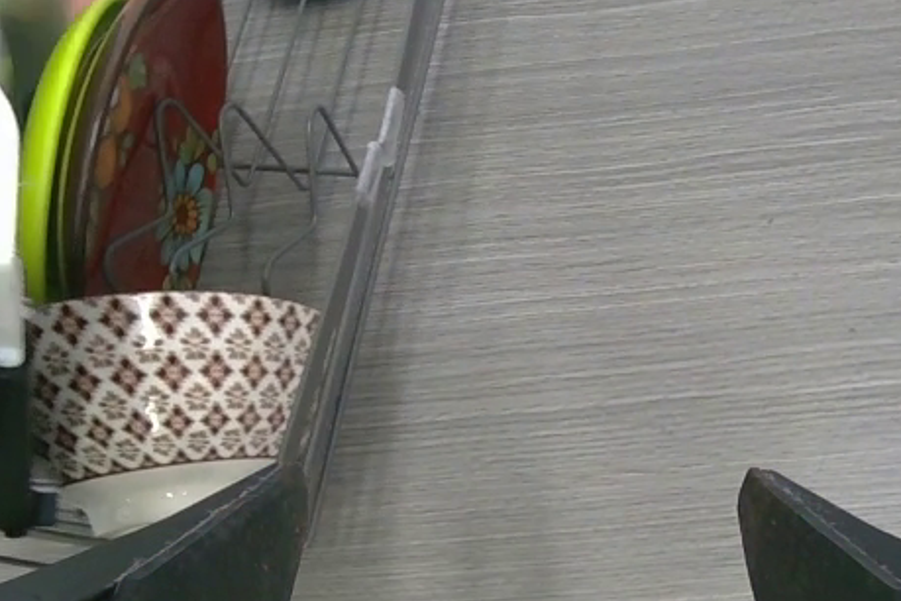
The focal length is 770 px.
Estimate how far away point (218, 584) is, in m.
0.109
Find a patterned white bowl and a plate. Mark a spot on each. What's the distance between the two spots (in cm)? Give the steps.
Patterned white bowl: pixel (161, 378), depth ≈ 21.9 cm
Plate: pixel (65, 75), depth ≈ 23.3 cm
Gap in the image plane ≈ 10.0 cm
Depth gap = 23.3 − 21.9 = 1.4 cm
Total distance = √(gap in the image plane² + depth gap²) = √(10.0² + 1.4²) = 10.1 cm
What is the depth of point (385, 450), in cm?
33.3
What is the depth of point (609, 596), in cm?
30.8
